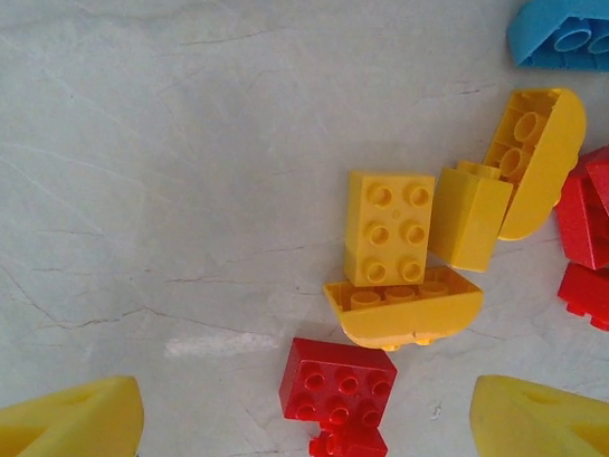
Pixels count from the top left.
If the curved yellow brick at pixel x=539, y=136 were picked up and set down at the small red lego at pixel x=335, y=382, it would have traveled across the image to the left.
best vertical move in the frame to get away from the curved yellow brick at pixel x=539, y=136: down
